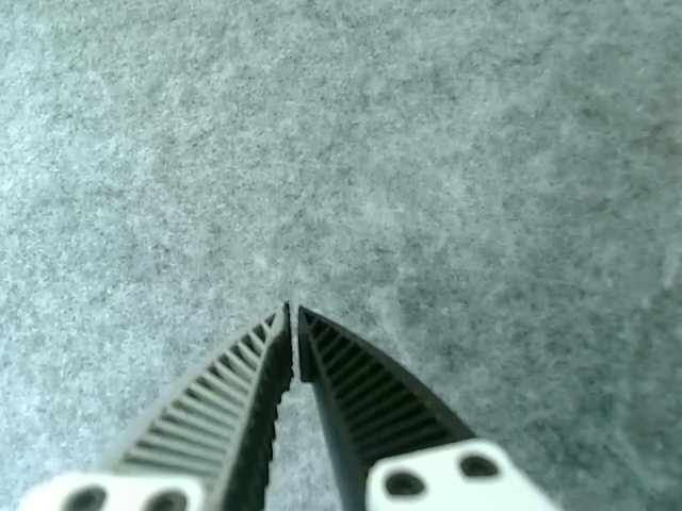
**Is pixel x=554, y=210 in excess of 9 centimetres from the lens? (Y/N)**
Y

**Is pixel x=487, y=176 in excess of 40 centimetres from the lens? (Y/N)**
N

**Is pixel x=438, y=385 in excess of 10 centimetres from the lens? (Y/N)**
Y

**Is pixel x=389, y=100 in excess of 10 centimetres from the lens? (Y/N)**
Y

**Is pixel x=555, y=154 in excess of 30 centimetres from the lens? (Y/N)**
N

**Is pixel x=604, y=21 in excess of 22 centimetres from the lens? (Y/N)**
N

